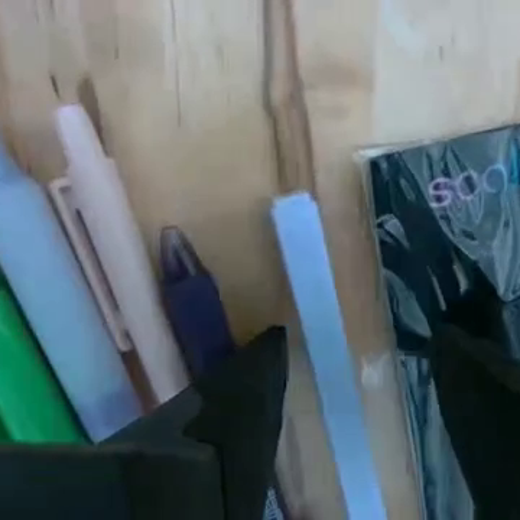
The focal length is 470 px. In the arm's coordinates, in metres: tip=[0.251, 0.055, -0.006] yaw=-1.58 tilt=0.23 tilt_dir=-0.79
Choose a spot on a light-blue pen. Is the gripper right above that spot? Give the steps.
Light-blue pen: at (315, 325)
Spot straight below the gripper: (357, 339)
Error right in the image: about -0.010 m
Error up in the image: about 0.006 m
Image right, in the arm's axes = (cos(yaw), sin(yaw)) = (cos(-1.58), sin(-1.58)) = (-0.009, -1.000)
Image up, in the arm's axes = (-sin(yaw), cos(yaw)) = (1.000, -0.009)
Move = error right * image right + error up * image up = -0.010 * (-0.009, -1.000) + 0.006 * (1.000, -0.009) = (0.006, 0.010) m
Target = tip + move = (0.251, 0.055) + (0.006, 0.010) = (0.257, 0.065) m
Length of the move = sqrt(0.006^2 + 0.010^2) = 0.012 m
Lined up (within 0.02 m)? 0.012 < 0.02, so yes
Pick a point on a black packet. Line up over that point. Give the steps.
Black packet: at (500, 230)
Spot straight below the gripper: (357, 339)
Error right in the image: about 0.034 m
Error up in the image: about 0.026 m
Image right, in the arm's axes = (cos(yaw), sin(yaw)) = (cos(-1.58), sin(-1.58)) = (-0.009, -1.000)
Image up, in the arm's axes = (-sin(yaw), cos(yaw)) = (1.000, -0.009)
Move = error right * image right + error up * image up = 0.034 * (-0.009, -1.000) + 0.026 * (1.000, -0.009) = (0.026, -0.034) m
Target = tip + move = (0.251, 0.055) + (0.026, -0.034) = (0.277, 0.021) m
Length of the move = sqrt(0.026^2 + (-0.034)^2) = 0.043 m
Lined up before moving (within 0.02 m)? 0.043 >= 0.02, so no
